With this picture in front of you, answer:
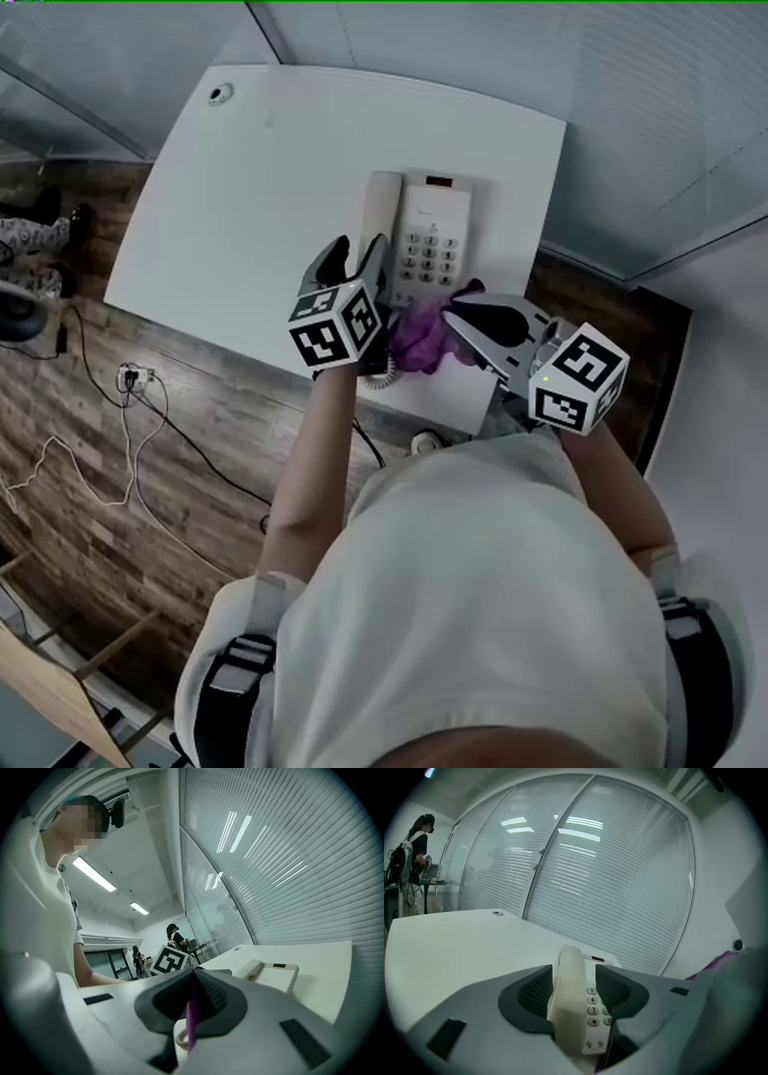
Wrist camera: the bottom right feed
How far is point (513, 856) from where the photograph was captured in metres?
0.48

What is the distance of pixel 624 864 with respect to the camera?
17.03 inches

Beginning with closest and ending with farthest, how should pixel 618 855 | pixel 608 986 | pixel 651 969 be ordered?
pixel 608 986, pixel 618 855, pixel 651 969

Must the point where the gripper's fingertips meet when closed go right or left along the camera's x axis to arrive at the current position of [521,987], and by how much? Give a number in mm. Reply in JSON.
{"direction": "left", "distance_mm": 44}

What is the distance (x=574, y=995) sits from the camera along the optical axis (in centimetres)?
11.1

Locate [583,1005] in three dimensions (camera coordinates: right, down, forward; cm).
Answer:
(1.1, 13.8, 11.7)

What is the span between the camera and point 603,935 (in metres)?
0.50

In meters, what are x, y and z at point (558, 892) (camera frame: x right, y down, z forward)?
(-0.101, -0.167, 0.500)

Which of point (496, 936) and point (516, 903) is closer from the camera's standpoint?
point (496, 936)

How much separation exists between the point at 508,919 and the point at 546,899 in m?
0.25

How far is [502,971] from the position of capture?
0.16 meters

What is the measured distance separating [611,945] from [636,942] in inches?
6.17

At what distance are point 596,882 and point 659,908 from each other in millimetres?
424

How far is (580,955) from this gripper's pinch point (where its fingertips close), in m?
0.09

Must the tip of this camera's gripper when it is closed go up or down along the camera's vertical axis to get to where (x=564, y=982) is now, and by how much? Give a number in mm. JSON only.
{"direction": "down", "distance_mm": 41}

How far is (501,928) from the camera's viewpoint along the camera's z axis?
32.8cm

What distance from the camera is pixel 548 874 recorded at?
490mm

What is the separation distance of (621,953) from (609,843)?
0.67 metres

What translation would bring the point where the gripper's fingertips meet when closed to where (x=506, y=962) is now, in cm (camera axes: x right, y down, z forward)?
(-18.5, 5.2, 7.7)

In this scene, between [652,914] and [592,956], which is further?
[652,914]

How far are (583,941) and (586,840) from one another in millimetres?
614

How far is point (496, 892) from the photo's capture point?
0.53m

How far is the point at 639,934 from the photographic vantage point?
476 mm

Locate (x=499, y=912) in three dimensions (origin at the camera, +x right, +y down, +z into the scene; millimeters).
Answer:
(-475, -57, 465)

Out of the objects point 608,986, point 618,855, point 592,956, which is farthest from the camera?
point 618,855

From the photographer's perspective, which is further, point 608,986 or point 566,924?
point 566,924

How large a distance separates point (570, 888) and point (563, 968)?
0.43m
